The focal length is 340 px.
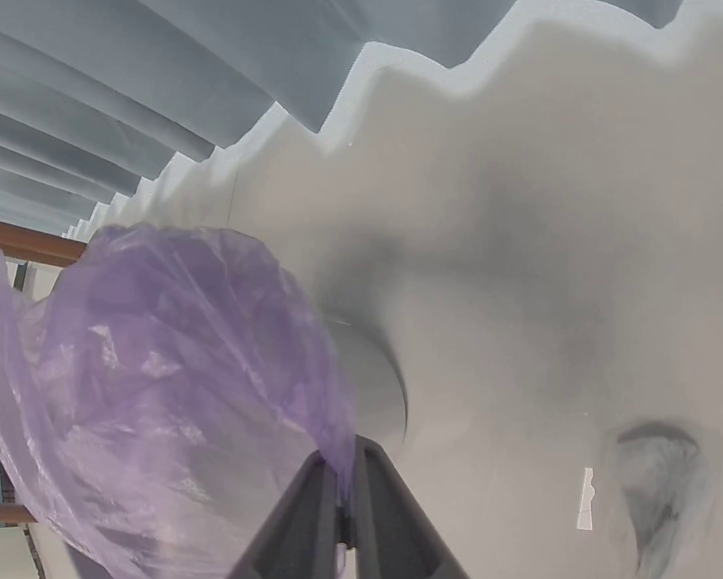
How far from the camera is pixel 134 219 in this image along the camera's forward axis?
28.69 inches

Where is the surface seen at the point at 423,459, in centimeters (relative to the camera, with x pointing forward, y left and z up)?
(27.5, -5.5, -14.8)

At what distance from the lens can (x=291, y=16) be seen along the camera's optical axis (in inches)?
10.73

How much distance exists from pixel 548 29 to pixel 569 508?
424 millimetres

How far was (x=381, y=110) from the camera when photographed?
1.193 ft

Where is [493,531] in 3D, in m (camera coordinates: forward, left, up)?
(0.226, -0.105, -0.192)

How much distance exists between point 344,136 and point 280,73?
110mm

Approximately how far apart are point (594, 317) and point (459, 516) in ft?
0.622

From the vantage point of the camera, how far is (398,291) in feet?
1.043

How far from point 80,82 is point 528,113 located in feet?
1.773

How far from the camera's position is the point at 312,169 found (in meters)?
0.411

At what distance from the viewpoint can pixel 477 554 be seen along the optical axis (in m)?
0.228

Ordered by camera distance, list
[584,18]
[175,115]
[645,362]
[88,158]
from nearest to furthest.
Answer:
[645,362], [584,18], [175,115], [88,158]

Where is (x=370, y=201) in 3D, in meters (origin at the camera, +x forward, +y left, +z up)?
(0.353, -0.009, 0.093)

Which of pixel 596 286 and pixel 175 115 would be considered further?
pixel 175 115

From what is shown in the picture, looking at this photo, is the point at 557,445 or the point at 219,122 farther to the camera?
the point at 219,122

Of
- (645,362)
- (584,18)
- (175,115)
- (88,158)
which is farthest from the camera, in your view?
(88,158)

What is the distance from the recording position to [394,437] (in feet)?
0.946

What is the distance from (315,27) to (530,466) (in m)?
0.449

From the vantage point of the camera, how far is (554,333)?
0.233 meters

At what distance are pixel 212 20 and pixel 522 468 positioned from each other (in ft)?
1.498

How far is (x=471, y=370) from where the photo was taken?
0.877ft

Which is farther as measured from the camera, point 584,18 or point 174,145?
point 174,145
